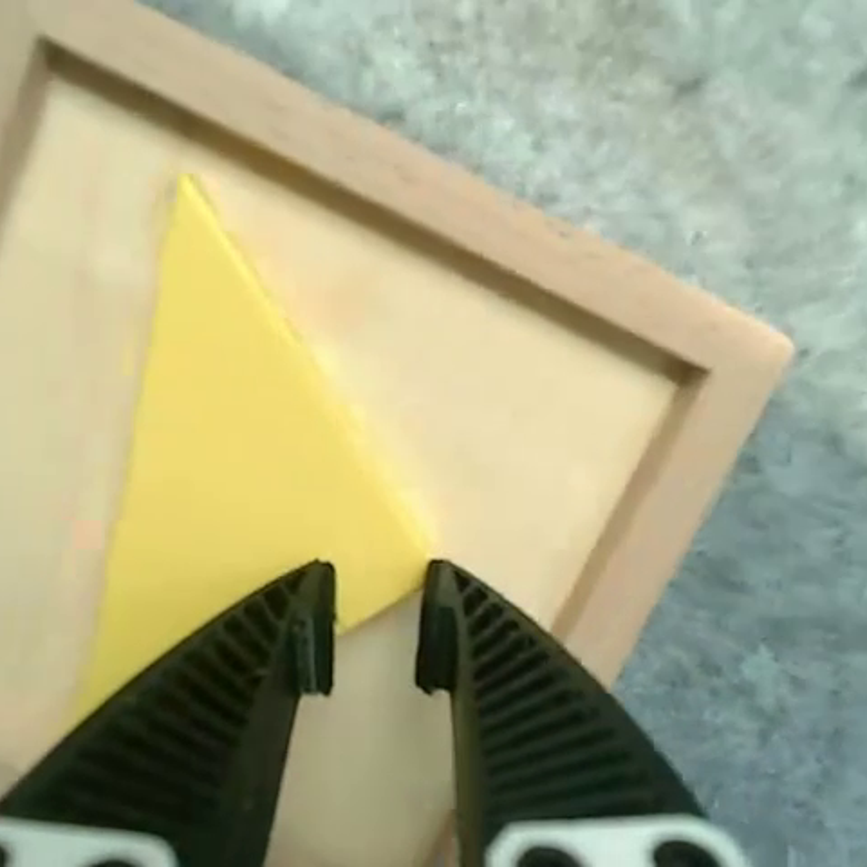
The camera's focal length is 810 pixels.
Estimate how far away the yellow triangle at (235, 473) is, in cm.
12.0
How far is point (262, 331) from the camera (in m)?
0.117
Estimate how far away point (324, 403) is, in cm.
11.9
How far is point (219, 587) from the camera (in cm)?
12.2
